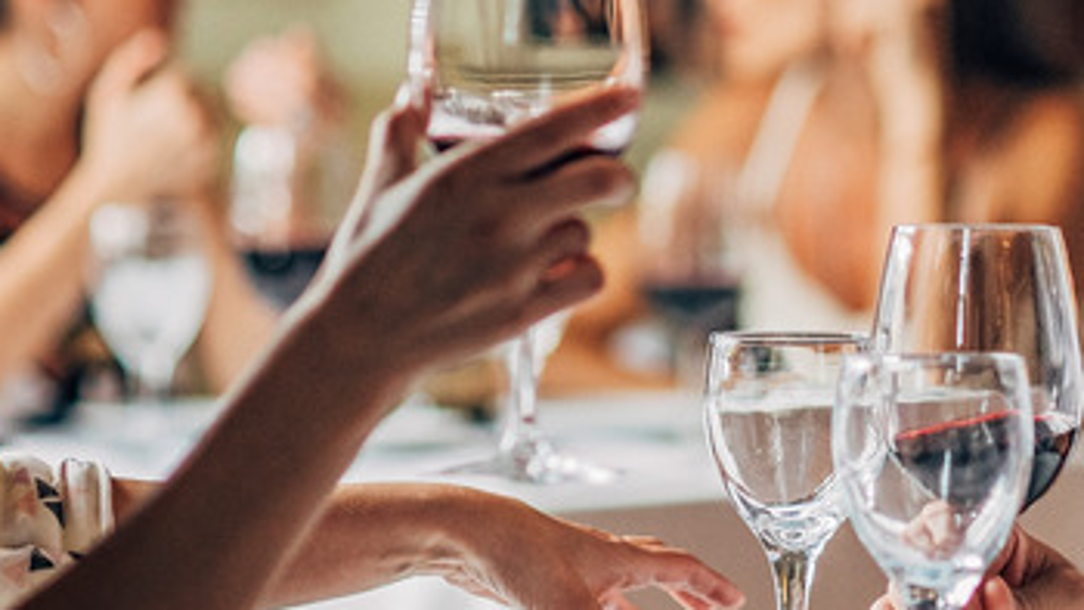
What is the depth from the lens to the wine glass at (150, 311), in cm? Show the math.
Opposite edges: (150, 200), (150, 400)
Physical size across the view ≈ 19.2 cm
Apparent size = 400 - 200 = 200 px
Focal length ≈ 2630 px
Distance from the camera = focal length · physical size / apparent size = 2630 · 19.2 / 200 = 252.5 cm
